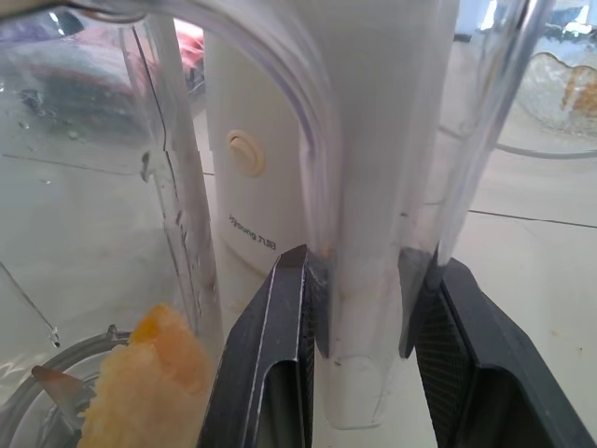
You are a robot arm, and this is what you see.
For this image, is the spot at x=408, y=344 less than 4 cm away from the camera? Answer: Nope.
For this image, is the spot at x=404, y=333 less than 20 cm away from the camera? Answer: Yep.
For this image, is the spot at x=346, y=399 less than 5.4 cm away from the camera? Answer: Nope.
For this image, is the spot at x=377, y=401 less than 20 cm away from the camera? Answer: Yep.
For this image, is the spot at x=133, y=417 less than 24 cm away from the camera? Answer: Yep.
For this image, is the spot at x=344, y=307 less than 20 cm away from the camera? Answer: Yep.
